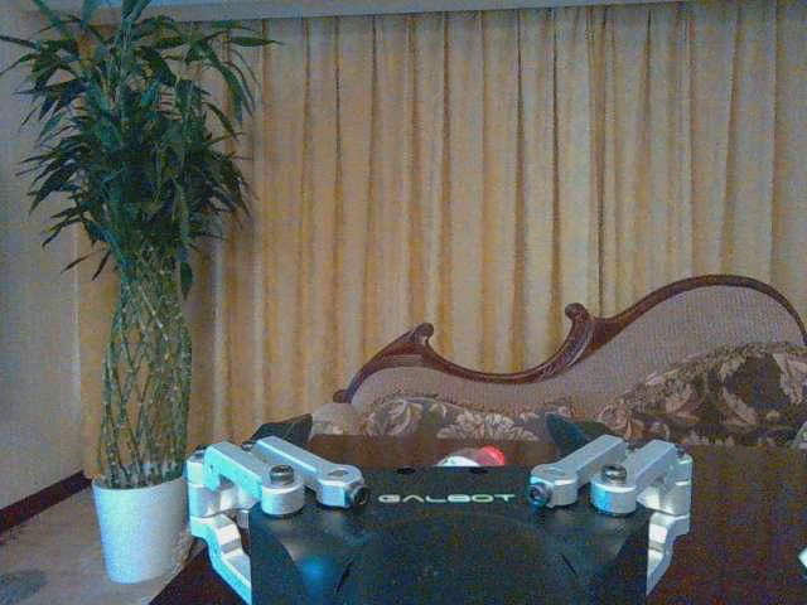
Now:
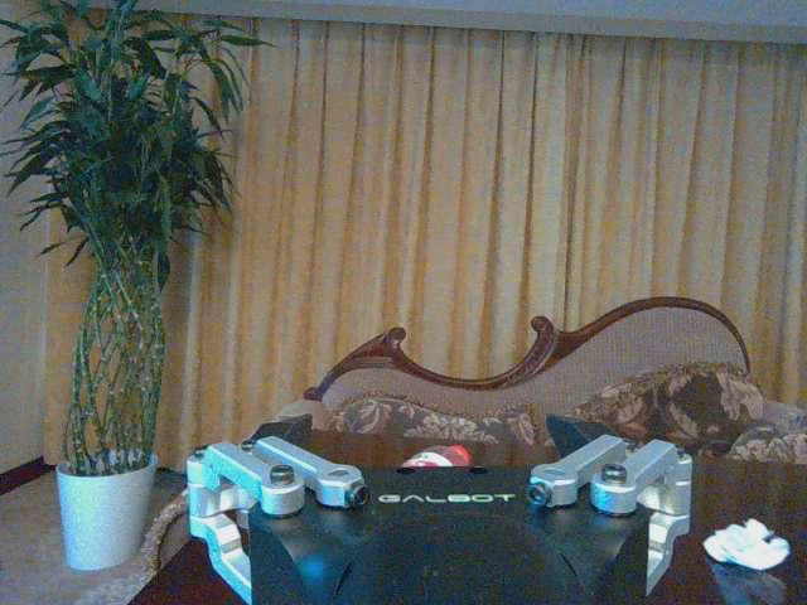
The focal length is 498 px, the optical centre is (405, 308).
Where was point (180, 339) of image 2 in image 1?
[209, 348]
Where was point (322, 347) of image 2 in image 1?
[350, 348]
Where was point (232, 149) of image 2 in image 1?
[248, 152]
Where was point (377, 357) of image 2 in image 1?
[406, 355]
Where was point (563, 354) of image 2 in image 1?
[601, 342]
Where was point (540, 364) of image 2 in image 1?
[577, 354]
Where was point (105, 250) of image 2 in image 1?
[126, 261]
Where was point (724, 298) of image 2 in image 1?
[774, 272]
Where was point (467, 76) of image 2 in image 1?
[483, 60]
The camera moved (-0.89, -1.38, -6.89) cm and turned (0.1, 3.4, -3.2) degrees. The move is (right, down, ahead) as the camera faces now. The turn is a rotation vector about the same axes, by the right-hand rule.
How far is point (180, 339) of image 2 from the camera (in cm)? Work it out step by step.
Match in image 1: (209, 348)
Lens distortion: small
Corrected for the turn = (209, 348) rotated by (-0.1, -3.4, 3.2) degrees = (172, 338)
Shift in x = 172 − 180 = -8 px, too small to triangulate
Estimated depth ≈ 247.6 cm
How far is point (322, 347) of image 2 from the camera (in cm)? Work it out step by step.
Match in image 1: (350, 348)
Lens distortion: small
Corrected for the turn = (350, 348) rotated by (-0.1, -3.4, 3.2) degrees = (318, 345)
Shift in x = 318 − 322 = -4 px, too small to triangulate
Estimated depth ≈ 250.4 cm
